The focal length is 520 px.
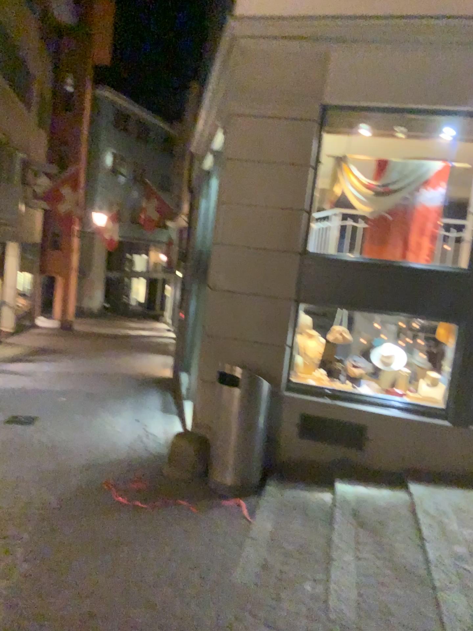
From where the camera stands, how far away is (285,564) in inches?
134

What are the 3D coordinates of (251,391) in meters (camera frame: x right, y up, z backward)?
(0.14, -0.76, -4.76)

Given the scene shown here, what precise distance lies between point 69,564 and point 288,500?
195 centimetres

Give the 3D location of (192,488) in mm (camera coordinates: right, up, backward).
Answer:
(-392, -1620, -4719)

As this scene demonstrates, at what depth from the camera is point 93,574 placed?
127 inches

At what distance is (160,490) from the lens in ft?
15.2

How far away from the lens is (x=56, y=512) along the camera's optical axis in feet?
13.5

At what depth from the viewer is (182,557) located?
3496mm

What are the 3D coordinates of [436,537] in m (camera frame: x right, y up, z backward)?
(1.45, -1.65, -3.77)

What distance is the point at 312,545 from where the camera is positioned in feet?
12.2

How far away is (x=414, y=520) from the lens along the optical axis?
13.5 ft

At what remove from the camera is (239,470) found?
4730mm

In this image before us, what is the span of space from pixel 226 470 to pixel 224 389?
73 cm

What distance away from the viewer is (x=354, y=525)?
4031 millimetres
